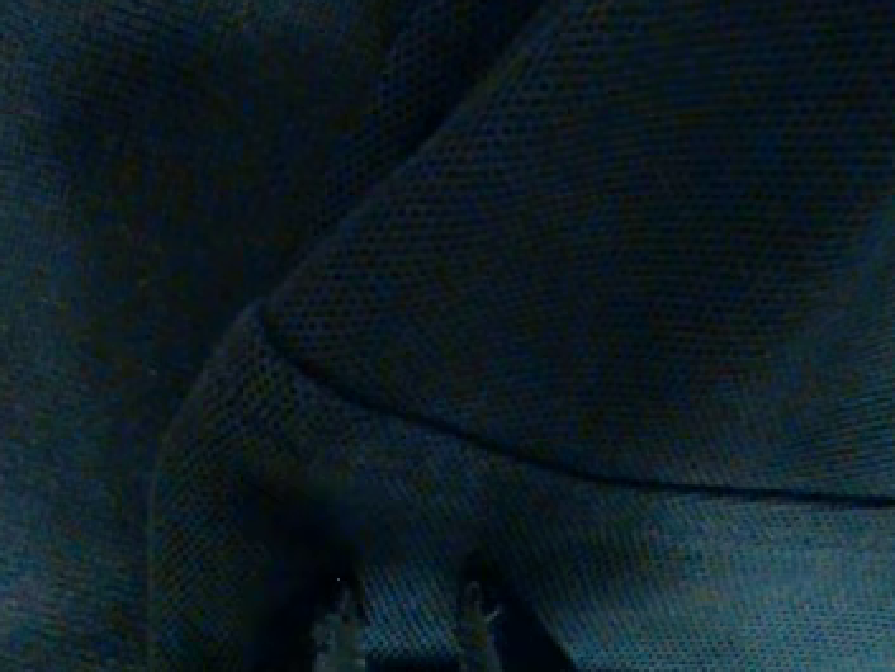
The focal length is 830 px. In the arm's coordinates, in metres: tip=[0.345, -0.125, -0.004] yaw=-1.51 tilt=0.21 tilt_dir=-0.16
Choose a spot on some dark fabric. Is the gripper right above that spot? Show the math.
Dark fabric: at (584, 229)
Going straight down, the gripper lands at: (401, 593)
Error right in the image: about 0.020 m
Error up in the image: about 0.045 m
Image right, in the arm's axes = (cos(yaw), sin(yaw)) = (cos(-1.51), sin(-1.51)) = (0.061, -0.998)
Image up, in the arm's axes = (-sin(yaw), cos(yaw)) = (0.998, 0.061)
Move = error right * image right + error up * image up = 0.020 * (0.061, -0.998) + 0.045 * (0.998, 0.061) = (0.046, -0.017) m
Target = tip + move = (0.345, -0.125) + (0.046, -0.017) = (0.391, -0.142) m
Distance to move = sqrt(0.046^2 + (-0.017)^2) = 0.049 m
Lined up (within 0.02 m)? 0.049 >= 0.02, so no
